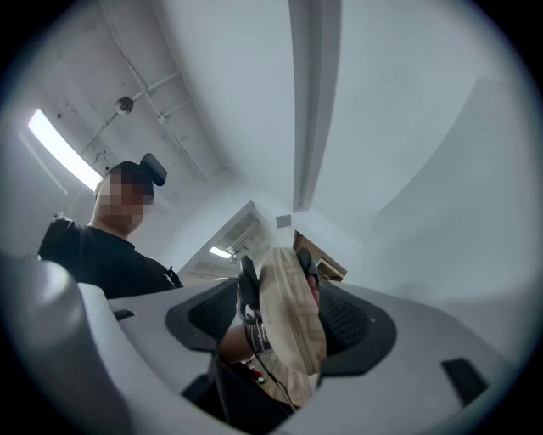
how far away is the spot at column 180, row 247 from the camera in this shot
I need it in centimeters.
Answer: 193 cm
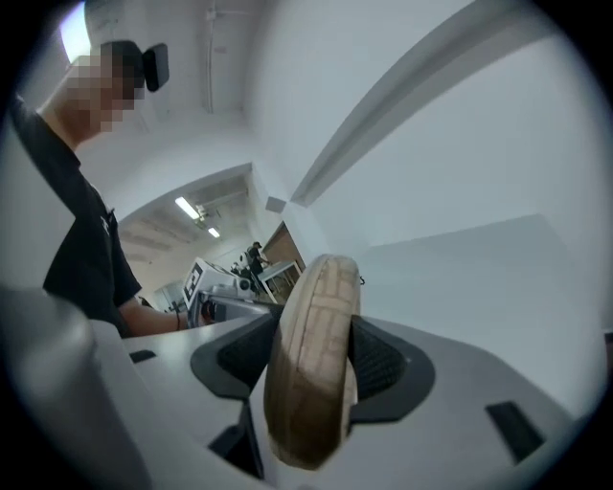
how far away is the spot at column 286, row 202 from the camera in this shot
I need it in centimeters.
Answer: 171 cm
